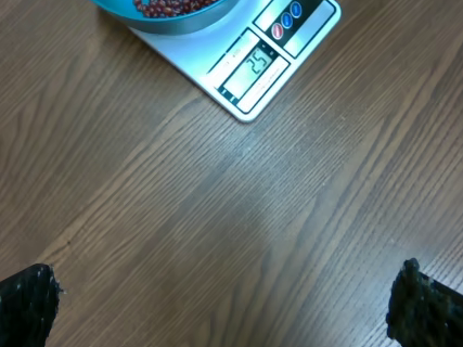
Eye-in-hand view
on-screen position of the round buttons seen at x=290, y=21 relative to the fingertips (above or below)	Above
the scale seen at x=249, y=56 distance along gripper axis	0.28 m
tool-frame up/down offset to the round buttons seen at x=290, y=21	0.04 m up
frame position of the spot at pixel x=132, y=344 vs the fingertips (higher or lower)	Lower
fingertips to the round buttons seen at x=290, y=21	0.31 m
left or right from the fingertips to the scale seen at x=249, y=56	Right
